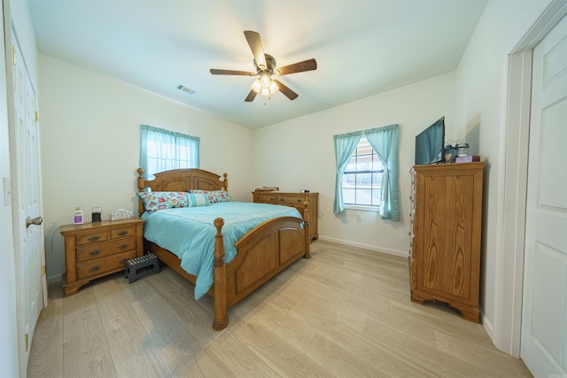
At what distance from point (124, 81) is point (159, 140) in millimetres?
875

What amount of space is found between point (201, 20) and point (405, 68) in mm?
2433

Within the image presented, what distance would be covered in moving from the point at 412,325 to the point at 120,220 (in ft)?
11.1

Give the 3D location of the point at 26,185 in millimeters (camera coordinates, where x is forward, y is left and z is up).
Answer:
(1284, 1882, 26)

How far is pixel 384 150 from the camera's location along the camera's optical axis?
2.80 metres

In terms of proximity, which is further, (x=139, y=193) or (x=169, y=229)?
(x=139, y=193)

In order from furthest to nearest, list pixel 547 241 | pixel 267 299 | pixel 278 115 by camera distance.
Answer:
pixel 278 115 > pixel 267 299 > pixel 547 241

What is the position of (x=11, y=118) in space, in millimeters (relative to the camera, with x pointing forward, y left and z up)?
(907, 1407, 366)

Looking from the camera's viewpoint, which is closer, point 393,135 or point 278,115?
point 393,135

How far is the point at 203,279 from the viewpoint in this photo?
1.41 metres

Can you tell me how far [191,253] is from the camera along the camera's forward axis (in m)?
1.53

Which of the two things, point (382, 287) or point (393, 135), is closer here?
point (382, 287)

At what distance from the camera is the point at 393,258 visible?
2.66 metres

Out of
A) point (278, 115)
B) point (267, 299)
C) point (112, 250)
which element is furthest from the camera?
point (278, 115)

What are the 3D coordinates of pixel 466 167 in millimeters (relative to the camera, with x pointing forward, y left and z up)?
(1452, -1512, 176)

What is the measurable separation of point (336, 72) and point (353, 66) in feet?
0.72

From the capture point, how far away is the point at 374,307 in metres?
1.65

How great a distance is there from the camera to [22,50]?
127cm

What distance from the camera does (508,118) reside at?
117 cm

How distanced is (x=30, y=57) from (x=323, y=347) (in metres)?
3.45

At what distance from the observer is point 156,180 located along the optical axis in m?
2.90

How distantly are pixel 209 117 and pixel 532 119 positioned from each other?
4160 mm

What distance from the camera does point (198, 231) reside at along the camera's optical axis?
168cm
